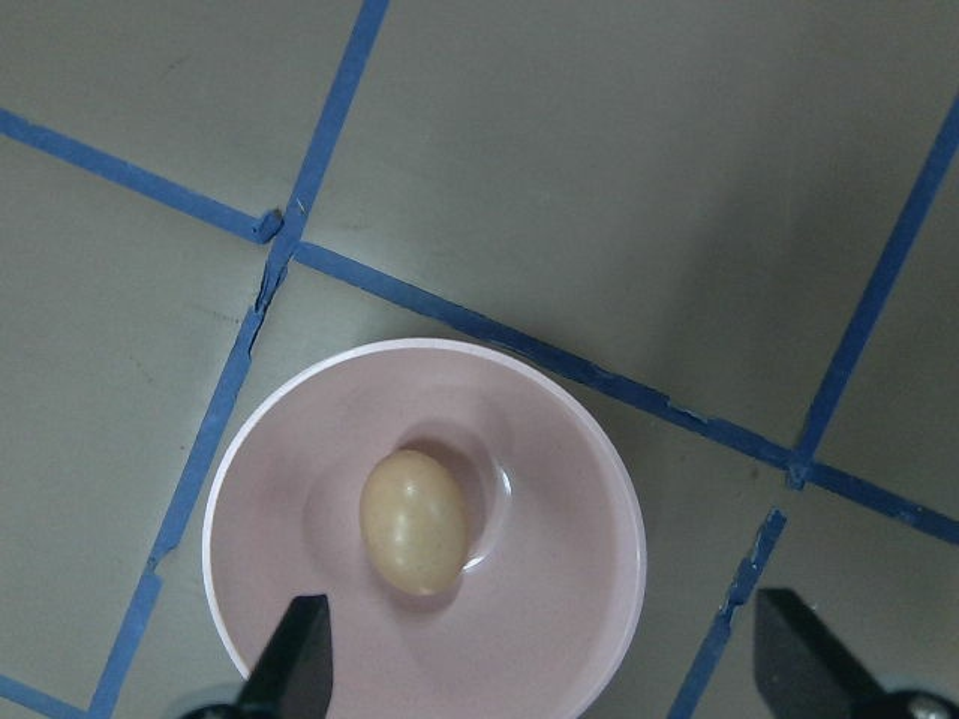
Q1. Tell me the along-axis distance from the gripper's tips to the egg. Tell me briefly.
A1. Around 11.0 cm forward.

Q2. Estimate the left/right move needed to align the gripper with the egg. Tell me briefly.
A2. Probably 4.1 cm left.

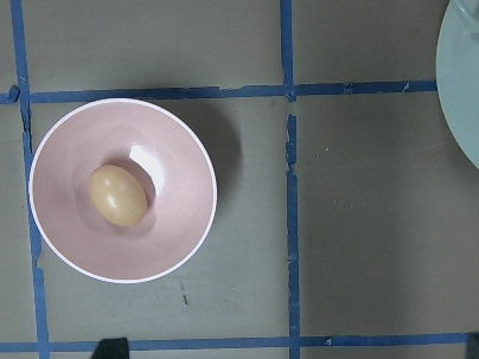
Q3. Tell me the along-axis distance from the gripper's tips to the egg. Tell me briefly.
A3. Around 31.6 cm forward.

Q4. Estimate the left/right move needed to align the gripper with the egg. Tell me briefly.
A4. Probably 12.8 cm left.

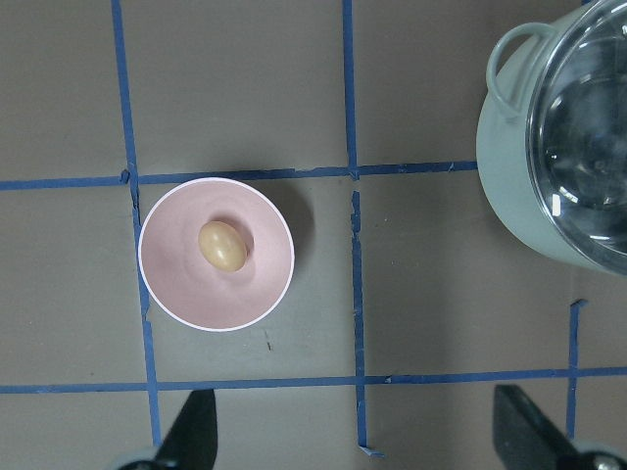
Q5. Tell me the along-axis distance from the gripper's tips to the egg. Tell me briefly.
A5. Around 31.2 cm forward.

Q6. Estimate the left/right move needed to align the gripper with the egg. Tell me briefly.
A6. Probably 11.1 cm left.

